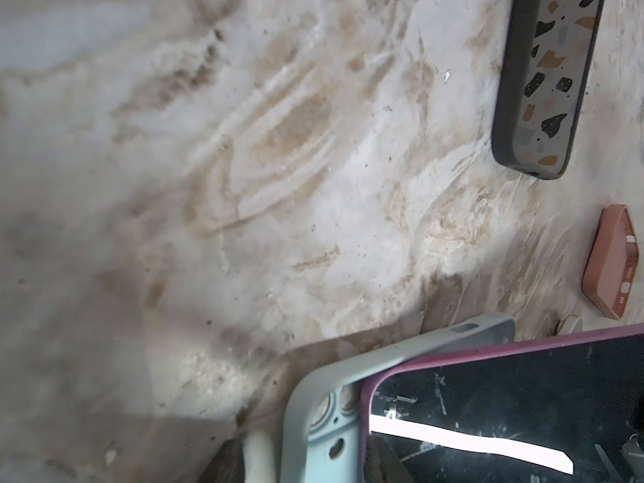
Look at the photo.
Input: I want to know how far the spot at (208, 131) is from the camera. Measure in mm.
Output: About 78 mm
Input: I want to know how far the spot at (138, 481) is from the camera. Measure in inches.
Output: About 2.9 in
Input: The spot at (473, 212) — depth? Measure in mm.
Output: About 161 mm
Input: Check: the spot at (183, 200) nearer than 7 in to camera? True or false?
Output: True
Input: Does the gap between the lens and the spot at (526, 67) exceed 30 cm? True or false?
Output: False
